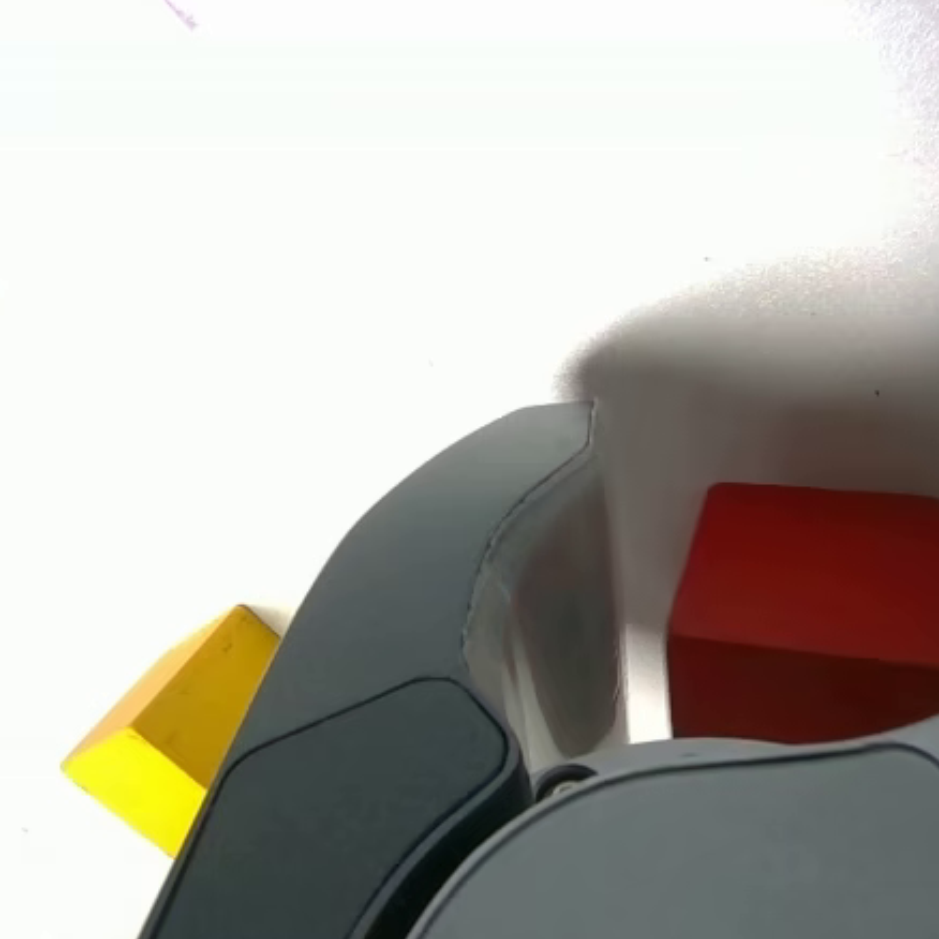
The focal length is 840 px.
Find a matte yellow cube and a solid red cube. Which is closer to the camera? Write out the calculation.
Matte yellow cube: pixel (155, 753), depth ≈ 17.9 cm
Solid red cube: pixel (811, 631), depth ≈ 11.1 cm
Compare the depths: 11.1 < 17.9
Closer: solid red cube
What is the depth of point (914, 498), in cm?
13.8
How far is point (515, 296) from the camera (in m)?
0.14
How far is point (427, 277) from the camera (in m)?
0.14
